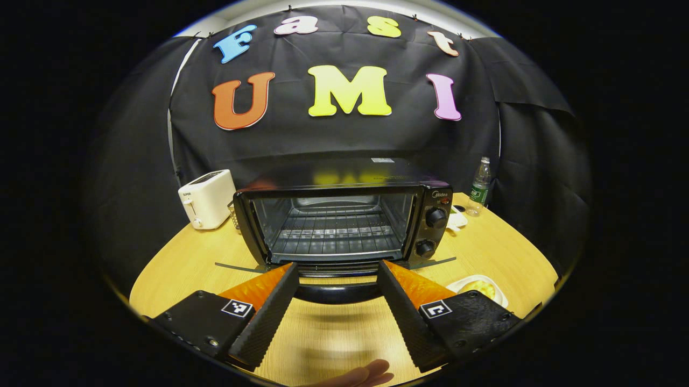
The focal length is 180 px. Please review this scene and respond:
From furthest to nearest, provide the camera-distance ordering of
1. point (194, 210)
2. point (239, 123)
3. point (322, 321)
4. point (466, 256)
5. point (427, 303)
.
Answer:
1. point (239, 123)
2. point (194, 210)
3. point (466, 256)
4. point (322, 321)
5. point (427, 303)

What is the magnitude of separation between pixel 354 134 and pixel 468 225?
504 mm

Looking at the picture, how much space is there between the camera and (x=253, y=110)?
514 mm

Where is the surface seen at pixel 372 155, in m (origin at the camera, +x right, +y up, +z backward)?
(0.117, 0.178, -0.618)

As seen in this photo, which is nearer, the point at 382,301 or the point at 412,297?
the point at 412,297

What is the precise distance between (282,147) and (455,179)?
776mm

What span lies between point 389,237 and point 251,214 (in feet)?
0.810

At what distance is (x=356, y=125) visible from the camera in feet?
1.884

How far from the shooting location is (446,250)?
0.303 meters

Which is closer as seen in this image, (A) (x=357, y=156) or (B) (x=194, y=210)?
(B) (x=194, y=210)

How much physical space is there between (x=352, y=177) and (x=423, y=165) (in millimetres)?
534

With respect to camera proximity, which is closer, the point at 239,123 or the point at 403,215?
the point at 403,215

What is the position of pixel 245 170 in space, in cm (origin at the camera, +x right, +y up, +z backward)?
(-38.1, 12.2, -60.1)

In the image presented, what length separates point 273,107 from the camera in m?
0.522

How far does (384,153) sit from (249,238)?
553 mm

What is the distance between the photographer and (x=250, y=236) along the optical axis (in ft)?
0.775

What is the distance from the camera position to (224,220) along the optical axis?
17.10 inches

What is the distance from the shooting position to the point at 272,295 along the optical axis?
0.086 meters

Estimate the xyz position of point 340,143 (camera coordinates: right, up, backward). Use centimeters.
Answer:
(-0.4, 22.1, -59.5)

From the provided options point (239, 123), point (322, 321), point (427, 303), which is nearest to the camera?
point (427, 303)

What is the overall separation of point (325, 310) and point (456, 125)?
0.853 meters

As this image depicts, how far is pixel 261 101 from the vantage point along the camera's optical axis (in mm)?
505

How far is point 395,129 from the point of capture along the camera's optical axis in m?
0.584
